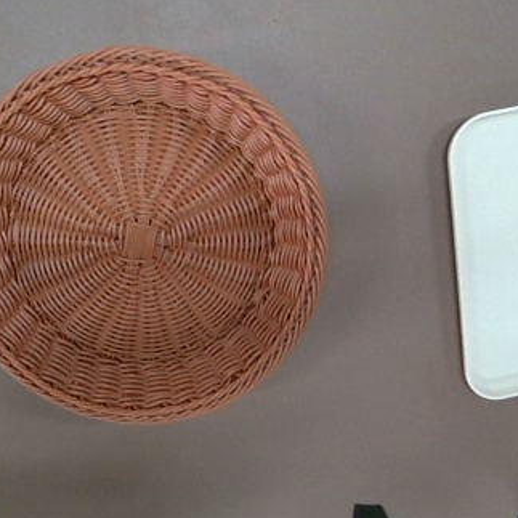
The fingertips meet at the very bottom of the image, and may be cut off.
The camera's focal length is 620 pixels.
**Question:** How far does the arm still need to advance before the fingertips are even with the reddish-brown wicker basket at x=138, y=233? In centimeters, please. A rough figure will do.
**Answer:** Approx. 37 cm.

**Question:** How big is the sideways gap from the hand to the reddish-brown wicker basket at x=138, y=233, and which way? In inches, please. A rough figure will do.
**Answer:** Roughly 2 in to the left.

